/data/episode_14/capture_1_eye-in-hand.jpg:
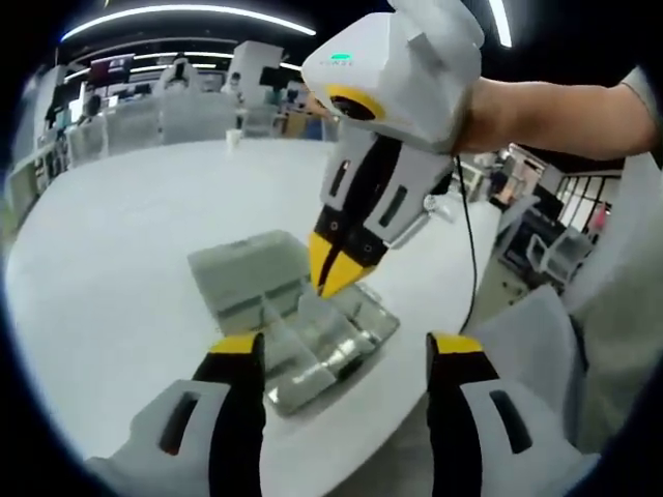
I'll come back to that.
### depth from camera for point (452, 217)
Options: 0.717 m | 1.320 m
0.717 m

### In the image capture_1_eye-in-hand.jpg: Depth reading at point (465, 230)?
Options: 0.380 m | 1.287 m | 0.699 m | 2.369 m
0.699 m

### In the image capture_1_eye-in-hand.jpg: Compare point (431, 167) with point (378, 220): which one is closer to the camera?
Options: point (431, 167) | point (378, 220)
point (431, 167)

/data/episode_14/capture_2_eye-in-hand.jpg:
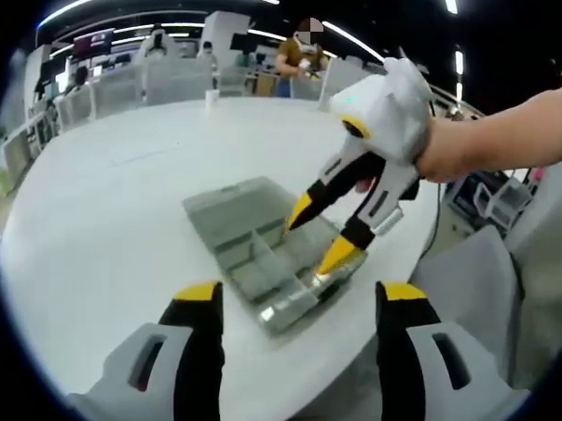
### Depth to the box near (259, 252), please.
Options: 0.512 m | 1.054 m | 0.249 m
0.249 m

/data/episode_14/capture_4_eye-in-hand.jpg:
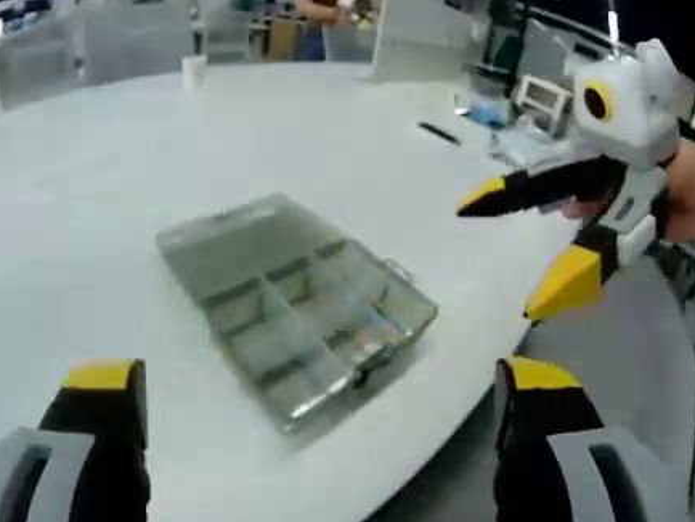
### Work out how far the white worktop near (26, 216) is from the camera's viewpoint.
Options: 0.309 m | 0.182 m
0.309 m

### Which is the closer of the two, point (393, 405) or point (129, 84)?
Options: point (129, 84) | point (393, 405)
point (393, 405)

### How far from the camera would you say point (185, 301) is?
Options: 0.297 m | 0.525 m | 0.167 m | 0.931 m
0.297 m

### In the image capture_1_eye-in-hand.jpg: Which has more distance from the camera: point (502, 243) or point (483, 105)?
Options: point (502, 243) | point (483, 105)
point (502, 243)

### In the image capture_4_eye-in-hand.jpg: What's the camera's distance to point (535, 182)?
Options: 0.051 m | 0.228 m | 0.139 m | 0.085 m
0.228 m

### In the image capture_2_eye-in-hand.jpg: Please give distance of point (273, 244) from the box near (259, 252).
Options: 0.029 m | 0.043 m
0.043 m

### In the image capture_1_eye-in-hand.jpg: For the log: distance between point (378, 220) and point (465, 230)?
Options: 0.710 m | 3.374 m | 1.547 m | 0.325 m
0.710 m

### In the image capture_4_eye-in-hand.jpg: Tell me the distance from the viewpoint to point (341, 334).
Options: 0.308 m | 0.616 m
0.308 m

